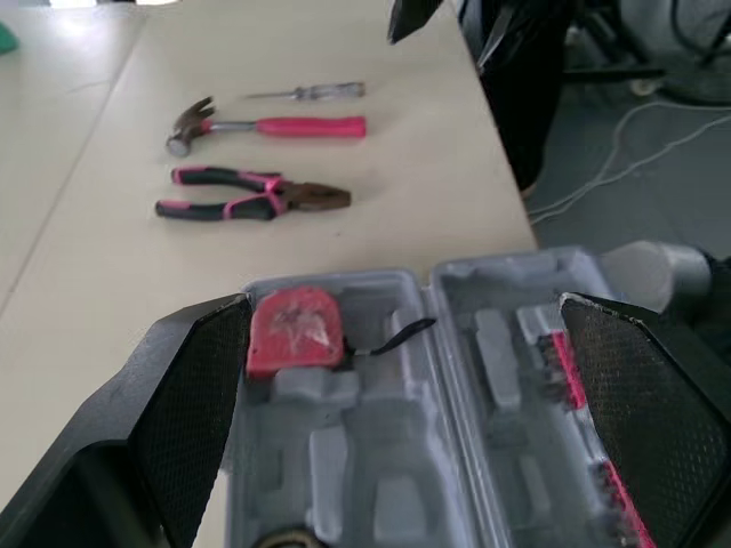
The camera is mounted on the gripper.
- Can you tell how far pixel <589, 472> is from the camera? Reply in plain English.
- 9.3 inches or so.
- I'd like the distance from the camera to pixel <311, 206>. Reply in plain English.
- Its depth is about 14.1 inches.
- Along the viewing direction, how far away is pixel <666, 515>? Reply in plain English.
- Approximately 2.6 inches.
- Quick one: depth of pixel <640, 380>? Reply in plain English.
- I'd say 2.9 inches.
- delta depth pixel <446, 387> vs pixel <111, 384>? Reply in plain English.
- Around 7.8 inches, I think.
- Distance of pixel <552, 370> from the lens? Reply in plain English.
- Estimated at 10.7 inches.
